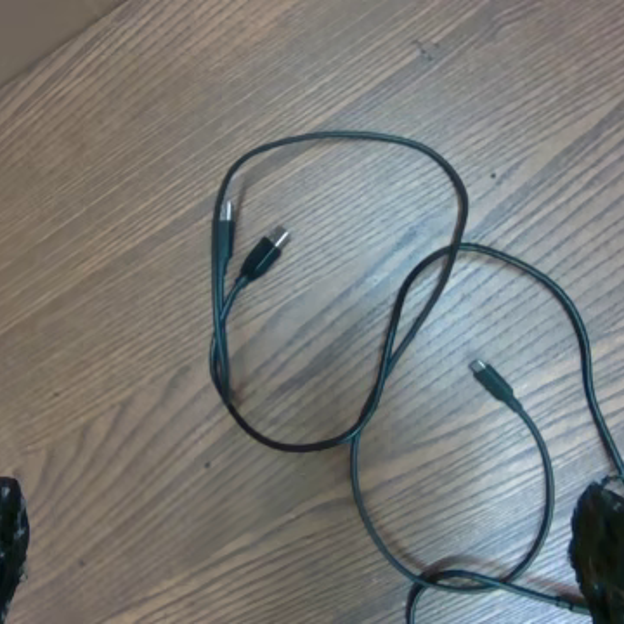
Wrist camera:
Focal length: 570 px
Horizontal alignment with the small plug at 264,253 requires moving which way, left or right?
Confirmed: left.

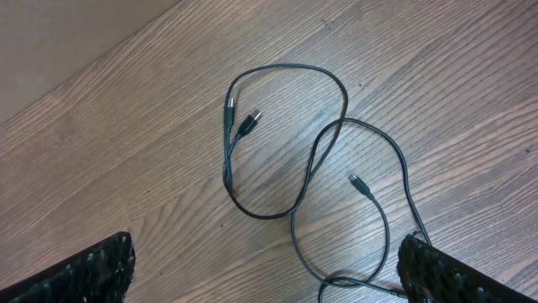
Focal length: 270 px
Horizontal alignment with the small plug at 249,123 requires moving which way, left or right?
Confirmed: left.

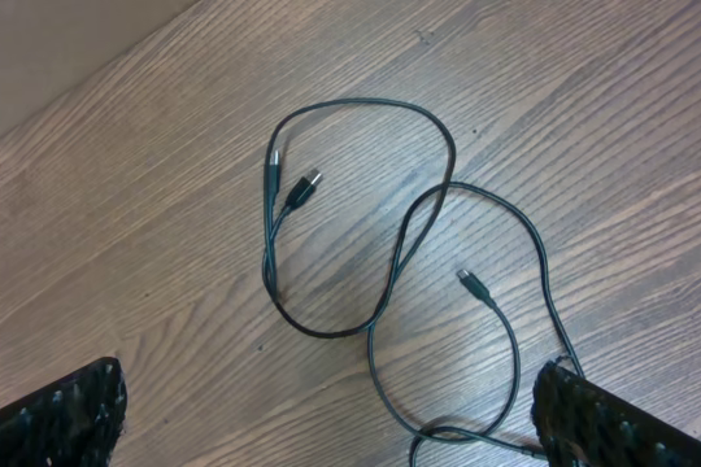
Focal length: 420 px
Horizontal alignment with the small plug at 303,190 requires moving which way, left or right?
Confirmed: left.

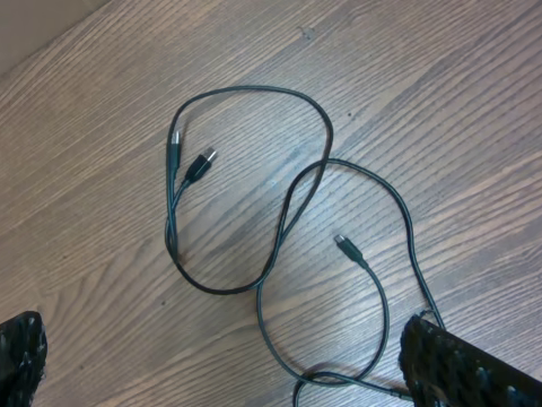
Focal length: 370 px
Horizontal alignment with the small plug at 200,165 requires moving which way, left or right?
Confirmed: left.

